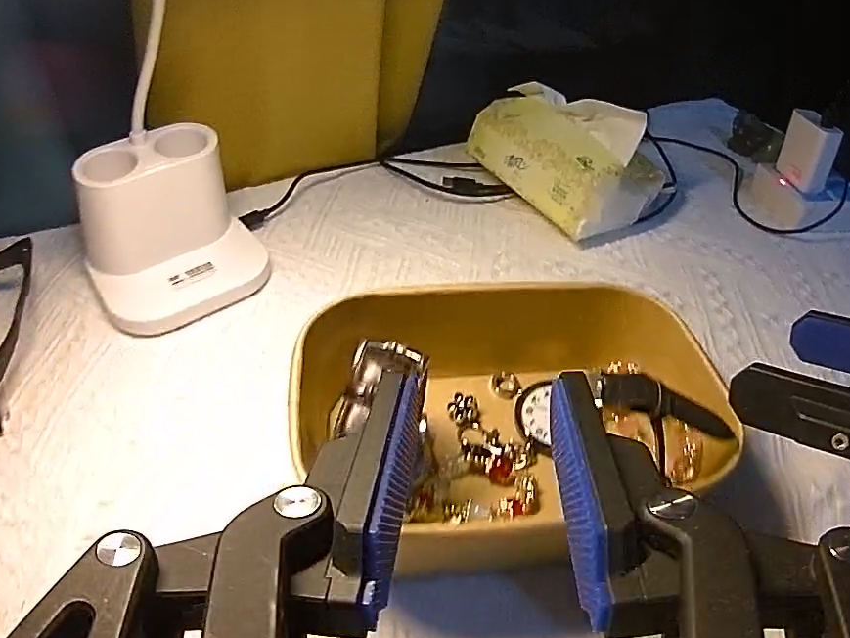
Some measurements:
Operator: To put the lit white desk lamp on the opposite side of the tissue pack in the camera's view, should it be moved right or left? Return JSON.
Robot: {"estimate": "right"}
Operator: A vertical line sweeps across the photo from right to left. Which does it reach last, the tissue pack or the lit white desk lamp? Return JSON.
Robot: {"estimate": "the lit white desk lamp"}
Operator: To put the tan oval tray at pixel (647, 319) at the image centre by sliding the object itself, should it move left or right? Return JSON.
Robot: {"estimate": "left"}
